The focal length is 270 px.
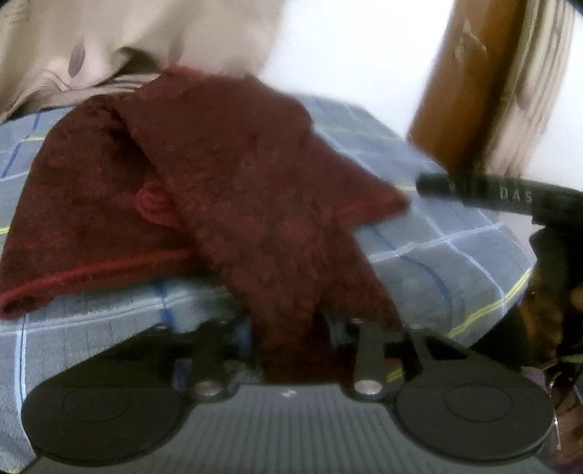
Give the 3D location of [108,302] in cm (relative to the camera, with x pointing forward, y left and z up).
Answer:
(14.7, 11.9, -4.0)

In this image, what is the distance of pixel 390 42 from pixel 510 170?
810 mm

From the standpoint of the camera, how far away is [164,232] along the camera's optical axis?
0.179m

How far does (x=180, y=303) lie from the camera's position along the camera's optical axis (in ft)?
0.536

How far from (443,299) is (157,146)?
29.3 cm

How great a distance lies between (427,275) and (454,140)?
0.953 meters

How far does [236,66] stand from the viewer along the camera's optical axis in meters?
0.527

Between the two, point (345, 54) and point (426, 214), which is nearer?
point (426, 214)

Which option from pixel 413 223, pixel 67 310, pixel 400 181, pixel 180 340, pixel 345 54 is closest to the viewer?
pixel 180 340

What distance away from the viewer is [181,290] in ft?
0.559

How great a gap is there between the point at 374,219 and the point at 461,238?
0.476ft

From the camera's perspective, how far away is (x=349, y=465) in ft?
0.115

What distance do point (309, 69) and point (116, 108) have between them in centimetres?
53.2

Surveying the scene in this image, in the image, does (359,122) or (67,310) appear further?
(359,122)

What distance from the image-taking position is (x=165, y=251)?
0.553ft

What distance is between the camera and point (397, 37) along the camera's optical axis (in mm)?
588

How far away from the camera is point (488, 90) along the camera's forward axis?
29.11 inches

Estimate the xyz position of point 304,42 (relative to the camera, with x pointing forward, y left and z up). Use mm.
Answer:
(549, -41, 507)

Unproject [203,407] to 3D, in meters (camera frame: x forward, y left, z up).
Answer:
(0.051, 0.019, -0.038)

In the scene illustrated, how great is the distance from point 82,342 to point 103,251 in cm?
6.3

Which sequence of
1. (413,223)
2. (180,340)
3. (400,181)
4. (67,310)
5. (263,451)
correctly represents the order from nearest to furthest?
(263,451), (180,340), (67,310), (413,223), (400,181)

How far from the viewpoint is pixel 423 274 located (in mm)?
236

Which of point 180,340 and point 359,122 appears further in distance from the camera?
point 359,122
